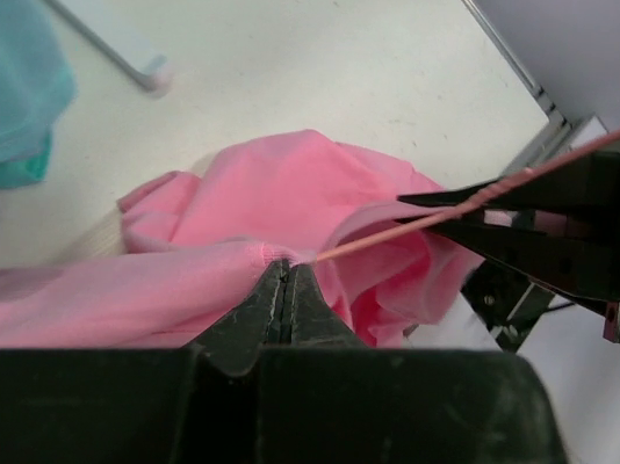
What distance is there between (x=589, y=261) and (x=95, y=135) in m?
0.399

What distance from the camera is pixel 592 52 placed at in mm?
634

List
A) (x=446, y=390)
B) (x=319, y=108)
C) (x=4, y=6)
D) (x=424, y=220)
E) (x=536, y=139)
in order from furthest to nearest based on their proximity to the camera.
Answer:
(x=536, y=139)
(x=319, y=108)
(x=424, y=220)
(x=4, y=6)
(x=446, y=390)

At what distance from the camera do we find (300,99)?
0.504 m

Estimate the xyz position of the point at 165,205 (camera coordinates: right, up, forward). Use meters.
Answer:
(-0.127, 0.023, 0.399)

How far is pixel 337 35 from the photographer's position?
1.778 feet

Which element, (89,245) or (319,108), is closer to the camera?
(89,245)

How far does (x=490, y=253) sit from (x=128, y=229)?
296mm

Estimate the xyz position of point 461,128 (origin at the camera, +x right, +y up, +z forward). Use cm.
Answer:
(19.8, 13.6, 59.1)

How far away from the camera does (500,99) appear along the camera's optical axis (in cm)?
63.3

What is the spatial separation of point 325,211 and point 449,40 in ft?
1.131

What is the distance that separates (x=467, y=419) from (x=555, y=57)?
30.77 inches

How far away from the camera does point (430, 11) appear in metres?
0.612

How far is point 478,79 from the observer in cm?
62.2

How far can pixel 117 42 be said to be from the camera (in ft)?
1.367

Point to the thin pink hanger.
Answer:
(470,201)

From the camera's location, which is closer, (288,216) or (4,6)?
(4,6)

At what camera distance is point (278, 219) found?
0.427m
